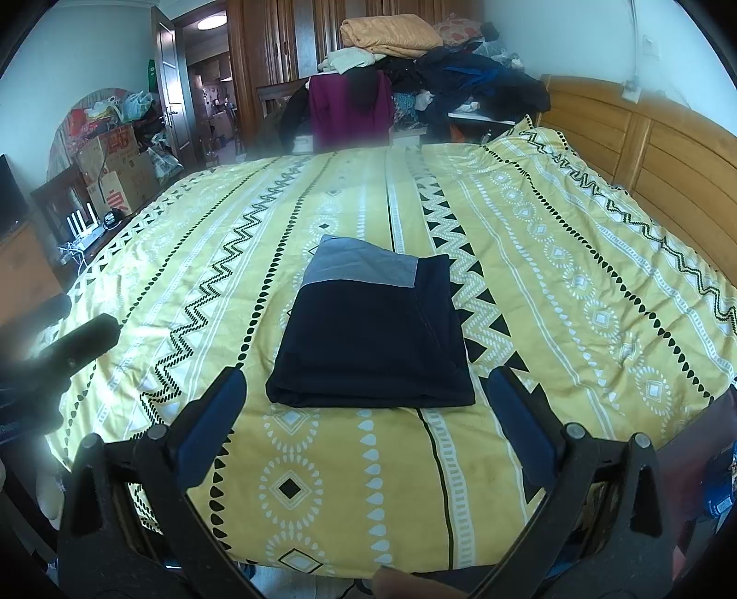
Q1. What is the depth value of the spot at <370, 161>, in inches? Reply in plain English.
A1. In camera coordinates, the spot at <370, 161> has a depth of 43.5 inches.

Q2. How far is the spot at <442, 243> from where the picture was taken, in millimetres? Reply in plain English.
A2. The camera is separated from the spot at <442, 243> by 592 millimetres.

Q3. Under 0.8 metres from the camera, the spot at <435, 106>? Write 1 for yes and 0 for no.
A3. 0

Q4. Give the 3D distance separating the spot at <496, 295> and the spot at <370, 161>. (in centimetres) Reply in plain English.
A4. The Euclidean distance from the spot at <496, 295> to the spot at <370, 161> measures 87.3 centimetres.

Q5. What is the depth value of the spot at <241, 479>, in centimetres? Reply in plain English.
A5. The camera is separated from the spot at <241, 479> by 24.6 centimetres.

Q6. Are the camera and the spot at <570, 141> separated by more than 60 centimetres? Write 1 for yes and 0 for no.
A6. 1

